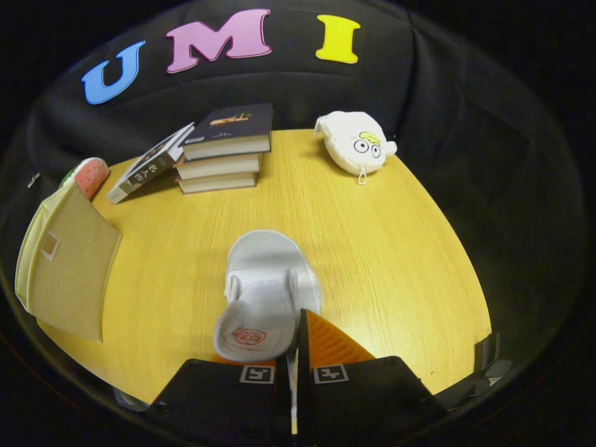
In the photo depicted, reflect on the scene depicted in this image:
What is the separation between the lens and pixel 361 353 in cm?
7.9

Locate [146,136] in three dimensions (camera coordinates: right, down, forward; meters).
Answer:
(-0.587, -0.399, 0.559)

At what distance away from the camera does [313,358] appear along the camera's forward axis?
0.256 feet

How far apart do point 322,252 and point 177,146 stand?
1.204ft

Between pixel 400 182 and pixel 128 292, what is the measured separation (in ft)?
2.022

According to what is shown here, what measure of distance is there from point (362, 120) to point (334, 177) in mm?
172

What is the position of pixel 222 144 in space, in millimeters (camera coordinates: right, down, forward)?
(-131, -160, 316)

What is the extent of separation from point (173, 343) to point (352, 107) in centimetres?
96.2

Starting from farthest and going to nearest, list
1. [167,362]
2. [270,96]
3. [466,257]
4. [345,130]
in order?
[270,96] → [345,130] → [466,257] → [167,362]

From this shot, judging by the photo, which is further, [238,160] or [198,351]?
[238,160]

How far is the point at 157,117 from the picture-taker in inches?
20.34

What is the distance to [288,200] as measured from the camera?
0.381 meters

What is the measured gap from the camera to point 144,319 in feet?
0.679

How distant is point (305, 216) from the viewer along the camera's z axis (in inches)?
13.93

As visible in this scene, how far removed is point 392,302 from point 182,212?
1.344 ft

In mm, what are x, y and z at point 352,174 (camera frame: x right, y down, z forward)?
(123, -127, 433)

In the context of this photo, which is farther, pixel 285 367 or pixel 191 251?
pixel 191 251

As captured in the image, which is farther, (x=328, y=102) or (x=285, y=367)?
(x=328, y=102)

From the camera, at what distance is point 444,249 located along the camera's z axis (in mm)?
302

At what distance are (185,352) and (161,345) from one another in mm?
42

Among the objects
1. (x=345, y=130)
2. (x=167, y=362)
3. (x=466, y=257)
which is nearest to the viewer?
(x=167, y=362)

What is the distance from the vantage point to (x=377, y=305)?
240 mm

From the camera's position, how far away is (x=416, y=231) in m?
0.332
